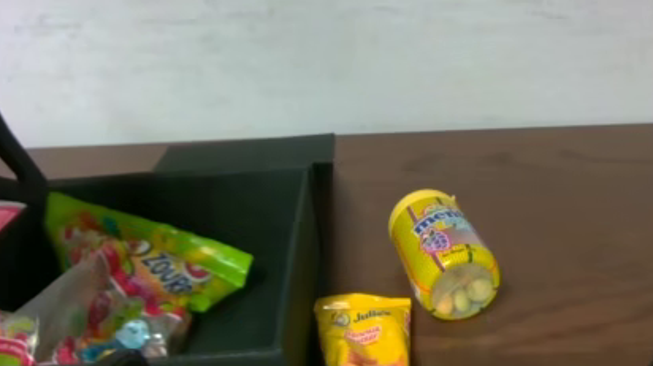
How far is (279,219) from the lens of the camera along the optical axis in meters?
0.385

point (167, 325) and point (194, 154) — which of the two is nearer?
point (167, 325)

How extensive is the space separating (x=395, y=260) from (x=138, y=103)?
0.407 meters

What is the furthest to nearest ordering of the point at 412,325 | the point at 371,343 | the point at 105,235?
the point at 105,235 > the point at 412,325 > the point at 371,343

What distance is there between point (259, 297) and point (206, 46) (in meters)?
0.337

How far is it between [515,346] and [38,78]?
24.21 inches

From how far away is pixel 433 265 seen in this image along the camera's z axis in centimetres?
31.0

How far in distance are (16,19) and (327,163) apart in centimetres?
38.7

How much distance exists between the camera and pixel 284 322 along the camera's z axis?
23.5 cm

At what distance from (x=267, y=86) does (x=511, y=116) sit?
0.940ft

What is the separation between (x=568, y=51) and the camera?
539mm

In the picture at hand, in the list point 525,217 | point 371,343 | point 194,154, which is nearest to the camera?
point 371,343

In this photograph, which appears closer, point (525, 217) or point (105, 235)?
point (105, 235)

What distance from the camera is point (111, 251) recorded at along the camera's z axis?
364mm

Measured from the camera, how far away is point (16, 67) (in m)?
0.651

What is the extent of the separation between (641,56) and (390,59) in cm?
27.5

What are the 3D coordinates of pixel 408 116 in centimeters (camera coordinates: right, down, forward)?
(9.8, -7.8, 60.4)

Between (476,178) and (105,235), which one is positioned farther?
(476,178)

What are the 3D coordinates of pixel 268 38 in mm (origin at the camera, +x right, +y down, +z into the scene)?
(-62, -159, 586)

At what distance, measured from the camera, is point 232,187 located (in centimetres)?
37.5

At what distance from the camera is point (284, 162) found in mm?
572

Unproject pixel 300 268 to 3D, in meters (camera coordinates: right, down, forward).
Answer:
(-0.014, 0.049, 0.299)

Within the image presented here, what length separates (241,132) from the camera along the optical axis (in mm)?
647
